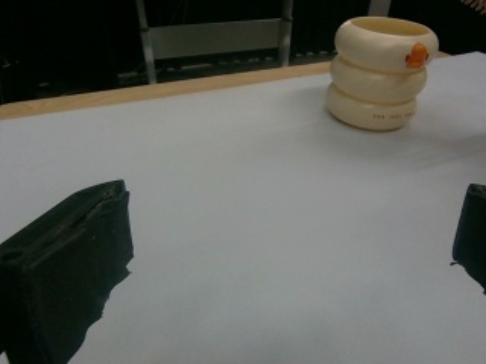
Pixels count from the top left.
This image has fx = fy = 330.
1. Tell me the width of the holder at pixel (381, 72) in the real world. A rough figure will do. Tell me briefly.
I'd put it at 10 cm.
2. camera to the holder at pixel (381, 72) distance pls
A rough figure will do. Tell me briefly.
The camera is 32 cm from the holder at pixel (381, 72).
